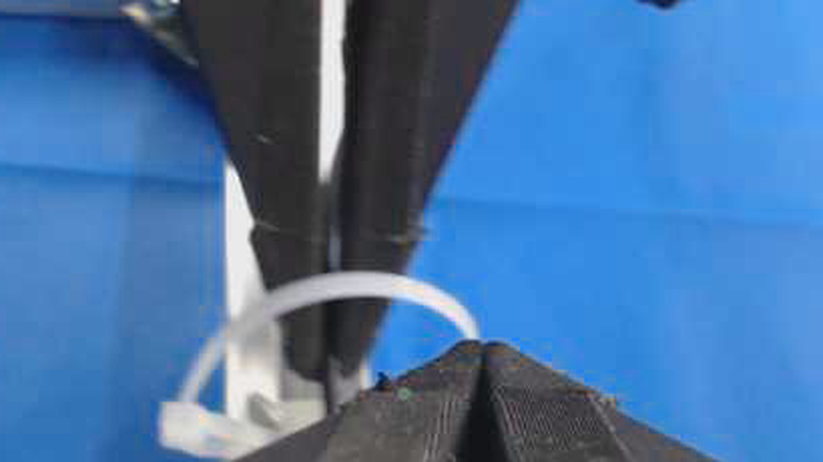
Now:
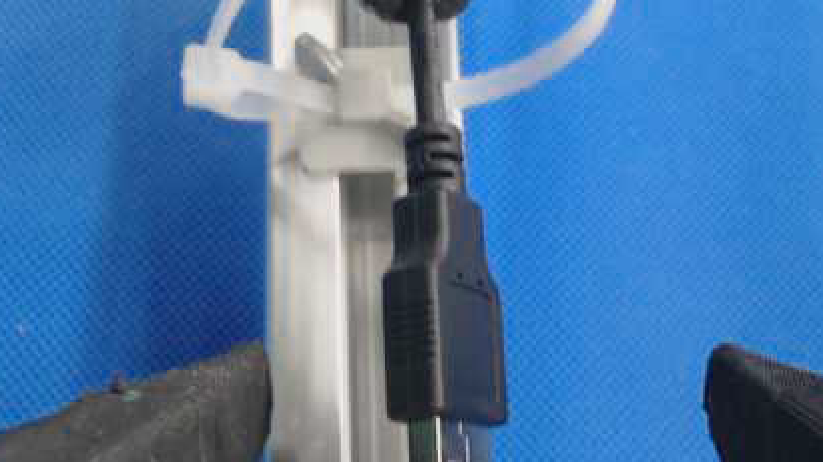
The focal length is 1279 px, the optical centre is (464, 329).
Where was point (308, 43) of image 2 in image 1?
[257, 398]
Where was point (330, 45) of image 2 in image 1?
[273, 399]
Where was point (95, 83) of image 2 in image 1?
[87, 436]
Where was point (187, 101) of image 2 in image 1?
[164, 444]
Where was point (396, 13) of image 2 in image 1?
[314, 375]
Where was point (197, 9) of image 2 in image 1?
[164, 377]
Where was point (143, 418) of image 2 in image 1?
on the gripper
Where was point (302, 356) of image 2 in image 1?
out of view
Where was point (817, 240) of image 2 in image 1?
out of view
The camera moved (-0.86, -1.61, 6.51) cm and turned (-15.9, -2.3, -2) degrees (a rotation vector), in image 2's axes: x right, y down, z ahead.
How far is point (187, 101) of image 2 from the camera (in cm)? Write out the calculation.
In image 1: (164, 444)
Lens distortion: small
With the camera's turn undone = (164, 444) rotated by (15.9, 2.3, 2) degrees = (216, 77)
Parallax in x = 216 − 187 = 29 px
Pixels from centre = 216 − 464 = -248 px
Depth = (focal length × move right − pixels from centre × move ahead) / parallax = (1279 × (-0.86) − (-248) × 6.51) / 29 = (-1099.94 − (-1614.48)) / 29 = 514.54 / 29 = 17.7 cm
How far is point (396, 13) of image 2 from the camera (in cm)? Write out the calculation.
In image 1: (314, 375)
Lens distortion: small
With the camera's turn undone = (314, 375) rotated by (15.9, 2.3, 2) degrees = (367, 10)
Parallax in x = 367 − 396 = -29 px
Pixels from centre = 367 − 464 = -97 px
Depth = (focal length × move right − pixels from centre × move ahead) / parallax = (1279 × (-0.86) − (-97) × 6.51) / (-29) = (-1099.94 − (-631.47)) / (-29) = -468.47 / (-29) = 16.2 cm
